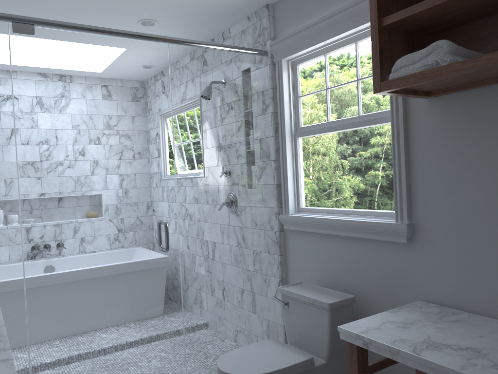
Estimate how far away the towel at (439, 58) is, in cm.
170.1
